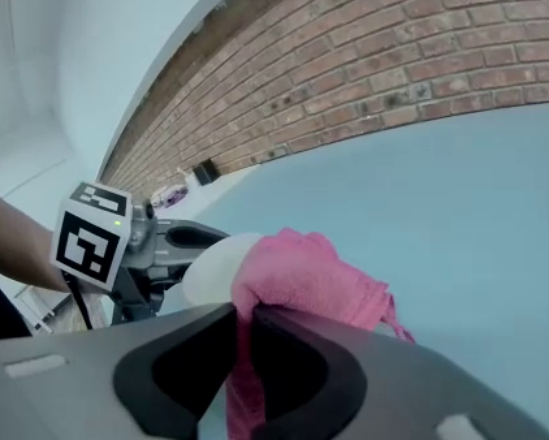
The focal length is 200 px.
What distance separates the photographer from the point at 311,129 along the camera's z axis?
682 millimetres

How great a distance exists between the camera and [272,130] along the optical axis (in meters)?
0.759

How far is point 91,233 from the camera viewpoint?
4.27 inches

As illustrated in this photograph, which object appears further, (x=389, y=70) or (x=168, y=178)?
(x=168, y=178)

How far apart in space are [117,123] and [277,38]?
1.280 metres

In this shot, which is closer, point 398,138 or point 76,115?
point 398,138

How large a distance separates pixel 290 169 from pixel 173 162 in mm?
1013

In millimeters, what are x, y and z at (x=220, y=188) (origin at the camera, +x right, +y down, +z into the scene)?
(-228, -136, 806)

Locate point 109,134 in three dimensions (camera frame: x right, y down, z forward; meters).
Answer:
(-1.371, -0.720, 1.230)

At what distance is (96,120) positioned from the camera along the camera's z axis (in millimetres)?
1224

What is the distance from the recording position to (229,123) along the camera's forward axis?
0.829m

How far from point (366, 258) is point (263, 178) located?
494mm

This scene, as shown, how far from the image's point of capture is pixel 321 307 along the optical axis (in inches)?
3.87

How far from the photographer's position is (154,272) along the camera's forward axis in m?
0.150

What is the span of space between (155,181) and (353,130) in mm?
1639

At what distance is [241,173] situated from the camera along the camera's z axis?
2.824 ft

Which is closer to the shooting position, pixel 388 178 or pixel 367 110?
pixel 388 178

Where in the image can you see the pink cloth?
(310, 267)
